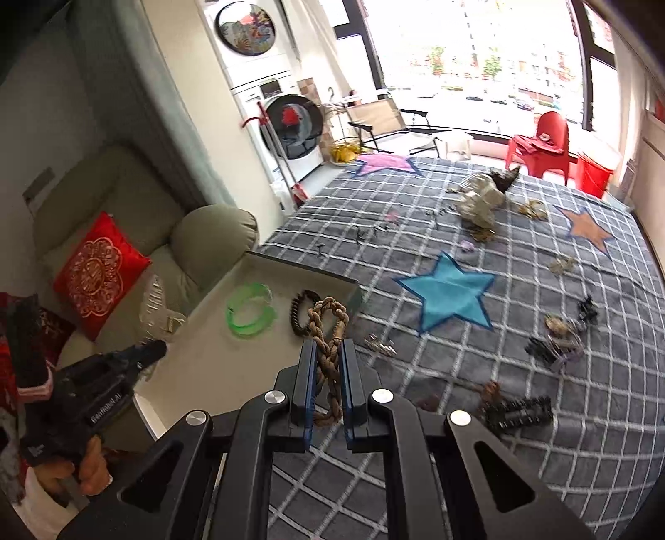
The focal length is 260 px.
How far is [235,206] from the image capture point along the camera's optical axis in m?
1.034

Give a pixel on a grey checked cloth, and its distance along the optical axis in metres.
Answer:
[520,352], 0.205 metres

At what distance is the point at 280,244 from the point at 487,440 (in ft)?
1.383

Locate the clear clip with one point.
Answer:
(155, 307)

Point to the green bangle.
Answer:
[249,310]

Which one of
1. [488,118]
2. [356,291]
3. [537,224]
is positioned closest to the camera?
[356,291]

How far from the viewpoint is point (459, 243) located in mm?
328

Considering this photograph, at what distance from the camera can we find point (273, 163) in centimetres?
159.6

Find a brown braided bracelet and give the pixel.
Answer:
(328,332)

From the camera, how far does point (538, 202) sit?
0.330 m

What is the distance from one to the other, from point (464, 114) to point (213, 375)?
225.3 cm

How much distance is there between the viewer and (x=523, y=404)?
16.1 cm

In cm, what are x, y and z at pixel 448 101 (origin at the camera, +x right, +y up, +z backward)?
(97.1, 144.3, -145.9)

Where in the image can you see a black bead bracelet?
[301, 310]

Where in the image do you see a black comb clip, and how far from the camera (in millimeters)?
(520, 410), 160 millimeters

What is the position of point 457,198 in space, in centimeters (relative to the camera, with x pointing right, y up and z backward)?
(23.8, 15.3, -39.8)

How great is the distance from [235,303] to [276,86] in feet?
5.703

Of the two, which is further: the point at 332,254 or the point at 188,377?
the point at 332,254

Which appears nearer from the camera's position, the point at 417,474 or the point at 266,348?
the point at 417,474

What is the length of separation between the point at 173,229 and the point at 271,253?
0.799 meters

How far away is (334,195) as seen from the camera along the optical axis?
0.505 metres

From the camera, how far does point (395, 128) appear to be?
57.83 inches

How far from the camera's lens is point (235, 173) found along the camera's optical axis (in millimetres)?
1078
